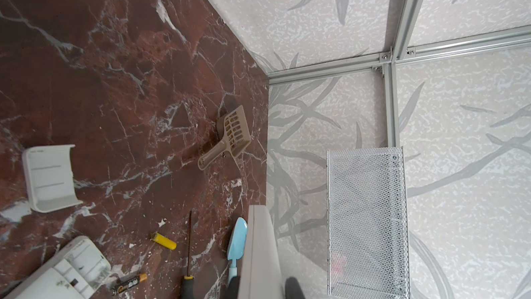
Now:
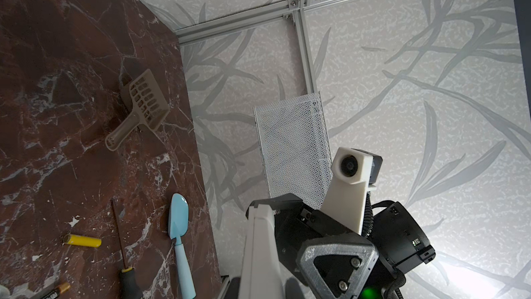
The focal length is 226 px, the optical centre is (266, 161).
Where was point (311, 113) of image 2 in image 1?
[389, 167]
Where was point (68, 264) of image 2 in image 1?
[149, 258]
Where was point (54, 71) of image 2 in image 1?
[177, 102]
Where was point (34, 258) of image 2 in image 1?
[130, 245]
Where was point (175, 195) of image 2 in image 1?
[239, 219]
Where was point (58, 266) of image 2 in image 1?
[143, 258]
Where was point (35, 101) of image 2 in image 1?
[160, 123]
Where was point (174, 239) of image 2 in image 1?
[230, 260]
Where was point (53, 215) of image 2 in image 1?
[150, 214]
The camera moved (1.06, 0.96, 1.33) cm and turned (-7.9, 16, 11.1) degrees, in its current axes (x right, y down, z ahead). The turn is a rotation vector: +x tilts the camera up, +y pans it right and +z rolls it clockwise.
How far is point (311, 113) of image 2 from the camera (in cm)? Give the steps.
In image 1: (389, 167)
Lens distortion: small
Corrected for the turn = (389, 167) rotated by (7.9, -16, -11.1) degrees = (314, 121)
Shift in y = 121 - 113 = 8 px, too small to triangulate
Depth by eye ≈ 64.4 cm
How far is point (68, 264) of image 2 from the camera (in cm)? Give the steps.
In image 1: (149, 258)
Lens distortion: small, but non-square pixels can throw off triangulation
Depth by eye ≈ 26.2 cm
